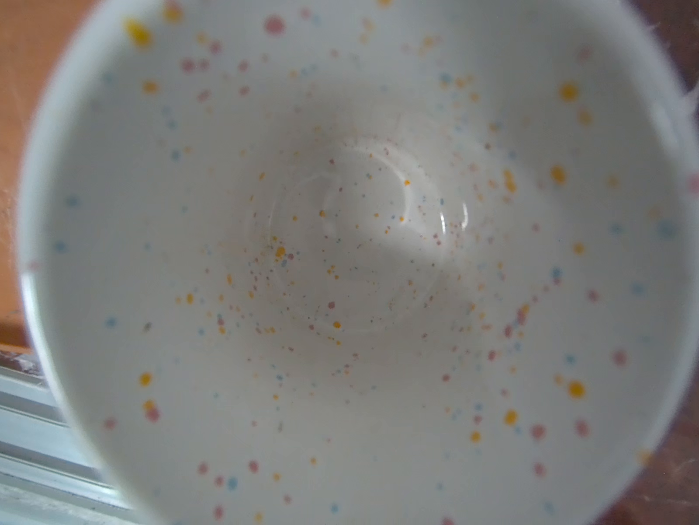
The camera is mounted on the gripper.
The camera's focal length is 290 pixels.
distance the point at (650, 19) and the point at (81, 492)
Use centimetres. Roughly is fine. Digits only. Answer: 34
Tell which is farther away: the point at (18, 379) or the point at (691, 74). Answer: point at (18, 379)
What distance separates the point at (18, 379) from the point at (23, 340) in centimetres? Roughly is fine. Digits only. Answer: 3
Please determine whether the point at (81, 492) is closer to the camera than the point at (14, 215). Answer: no
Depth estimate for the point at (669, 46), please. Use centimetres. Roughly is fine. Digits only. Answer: 12
